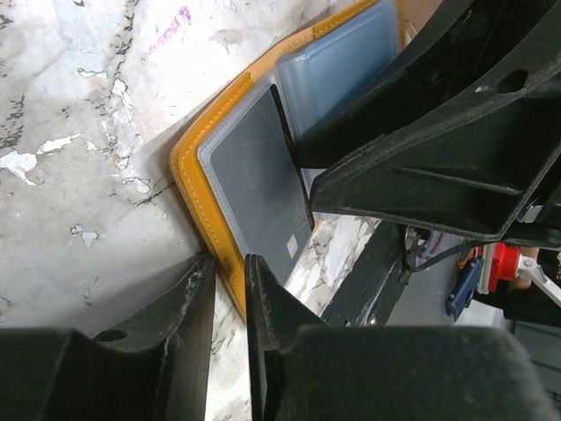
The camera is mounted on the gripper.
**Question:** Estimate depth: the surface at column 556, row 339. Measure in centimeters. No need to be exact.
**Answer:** The camera is 233 cm from the surface at column 556, row 339.

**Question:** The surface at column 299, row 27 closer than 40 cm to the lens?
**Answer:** yes

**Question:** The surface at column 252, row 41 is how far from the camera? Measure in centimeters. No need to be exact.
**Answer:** Estimated at 15 cm.

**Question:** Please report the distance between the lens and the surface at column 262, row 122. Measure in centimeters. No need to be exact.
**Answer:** I'd estimate 15 cm.

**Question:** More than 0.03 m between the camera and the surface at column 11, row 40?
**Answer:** yes

